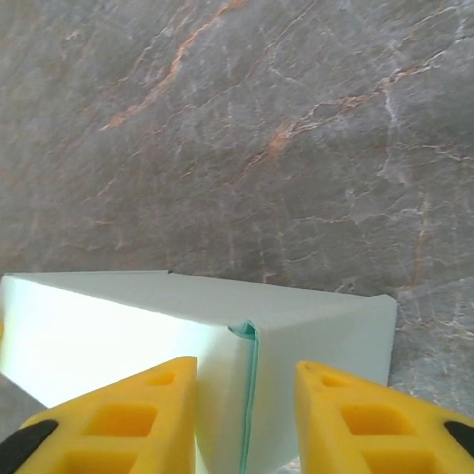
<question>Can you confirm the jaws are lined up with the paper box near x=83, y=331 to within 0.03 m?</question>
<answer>Nope.</answer>
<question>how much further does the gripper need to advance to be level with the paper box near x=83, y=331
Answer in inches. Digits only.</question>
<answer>1.6</answer>
